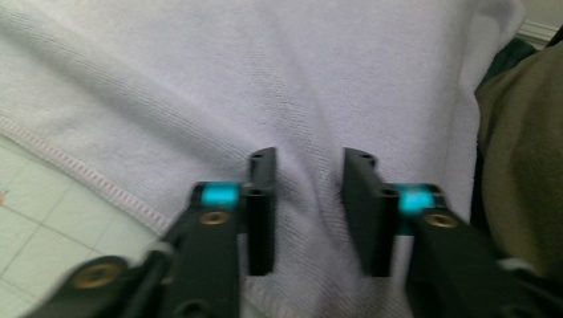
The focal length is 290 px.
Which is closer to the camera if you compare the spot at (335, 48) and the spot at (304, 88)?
spot at (304, 88)

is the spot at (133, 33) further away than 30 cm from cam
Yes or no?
No.

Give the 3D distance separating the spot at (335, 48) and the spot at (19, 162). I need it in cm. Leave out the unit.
15.9

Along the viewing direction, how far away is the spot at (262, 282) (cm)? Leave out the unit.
8.5

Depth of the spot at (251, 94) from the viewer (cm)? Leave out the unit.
12.9

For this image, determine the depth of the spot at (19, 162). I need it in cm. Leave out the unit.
11.9

